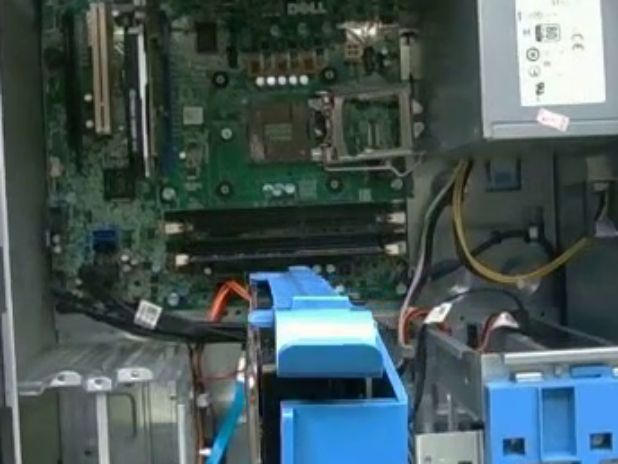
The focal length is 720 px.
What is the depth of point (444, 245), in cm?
49.8
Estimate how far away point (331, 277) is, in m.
0.484
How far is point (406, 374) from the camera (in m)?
0.461
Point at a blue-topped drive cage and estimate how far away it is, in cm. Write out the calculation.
Location: (333, 392)
Opposite edges: (262, 423), (407, 409)
Size in pixels = sqrt((407 - 262)^2 + (423 - 409)^2) = 146 px
Real size ≈ 2.3 cm
Depth = focal length * real size / size in pixels = 720 * 2.3 / 146 = 11.3 cm
